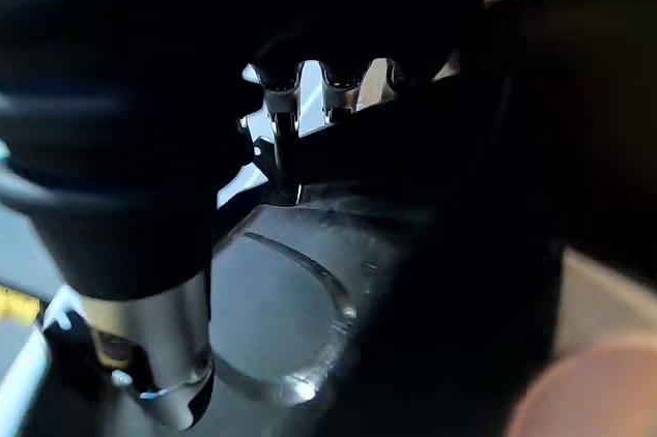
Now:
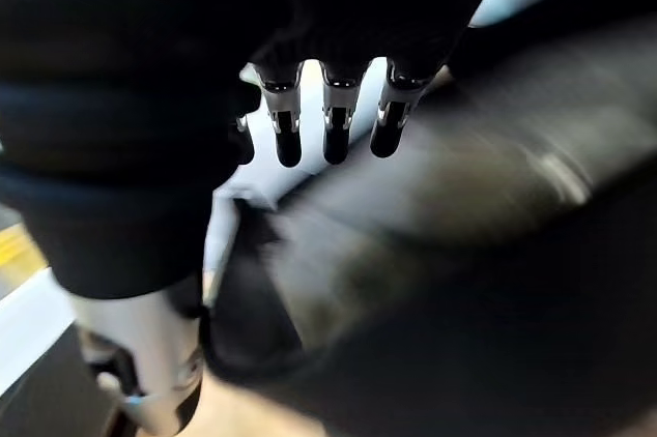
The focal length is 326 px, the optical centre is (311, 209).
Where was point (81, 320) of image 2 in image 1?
on the gripper
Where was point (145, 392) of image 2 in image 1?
on the gripper
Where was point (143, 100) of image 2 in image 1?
on the gripper
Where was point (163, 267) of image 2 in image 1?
on the gripper
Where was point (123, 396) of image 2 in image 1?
on the gripper
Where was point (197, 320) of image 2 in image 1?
on the gripper
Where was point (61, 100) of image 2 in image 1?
on the gripper
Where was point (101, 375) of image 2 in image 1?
on the gripper
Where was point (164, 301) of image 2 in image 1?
on the gripper
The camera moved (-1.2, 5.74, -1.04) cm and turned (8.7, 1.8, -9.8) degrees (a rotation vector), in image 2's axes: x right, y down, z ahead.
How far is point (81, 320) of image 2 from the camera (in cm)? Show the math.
Match in image 1: it moves with the camera, so can't triangulate
Estimated depth ≈ 7.1 cm
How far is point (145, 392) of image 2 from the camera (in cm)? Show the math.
Match in image 1: it moves with the camera, so can't triangulate
Estimated depth ≈ 8.2 cm
